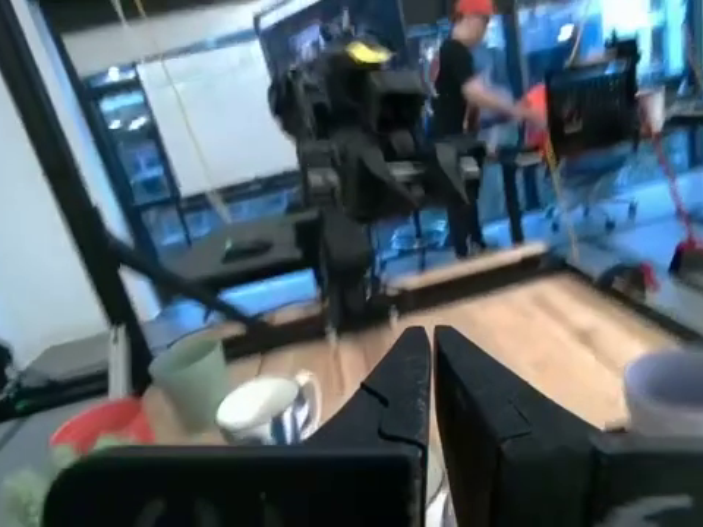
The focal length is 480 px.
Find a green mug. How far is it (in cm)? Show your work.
Position in the image: (188, 368)
Edges: (169, 400), (225, 363)
Size in the image = sqrt((225 - 169)^2 + (400 - 363)^2) = 67 px
Real size ≈ 8.0 cm
Depth = focal length * real size / size in the image = 480 * 8.0 / 67 = 57.3 cm
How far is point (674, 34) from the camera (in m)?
3.696
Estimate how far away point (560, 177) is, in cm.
367.5
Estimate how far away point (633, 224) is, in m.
3.476
